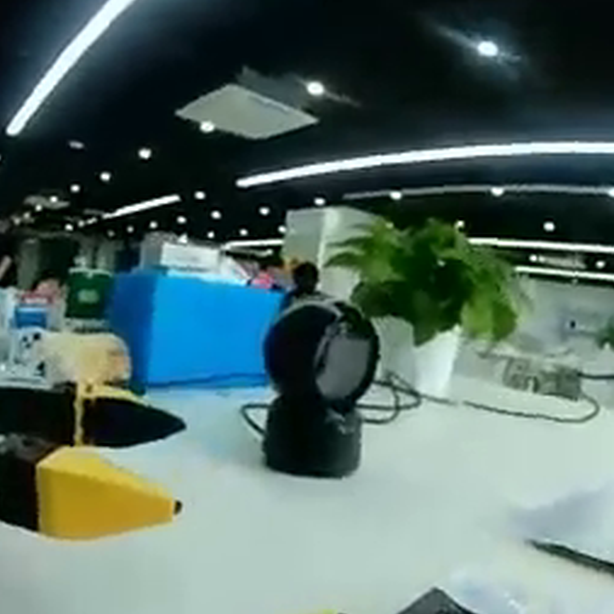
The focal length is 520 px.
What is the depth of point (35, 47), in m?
2.736
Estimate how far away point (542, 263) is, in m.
5.243
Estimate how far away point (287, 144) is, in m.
4.705
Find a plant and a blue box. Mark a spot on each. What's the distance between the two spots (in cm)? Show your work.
Plant: at (425, 277), depth ≈ 84.5 cm
Blue box: at (192, 331), depth ≈ 65.7 cm
Gap across the image ≈ 34.4 cm
Depth gap = 84.5 - 65.7 = 18.8 cm
Distance = √(gap across the image² + depth gap²) = √(34.4² + 18.8²) = 39.2 cm
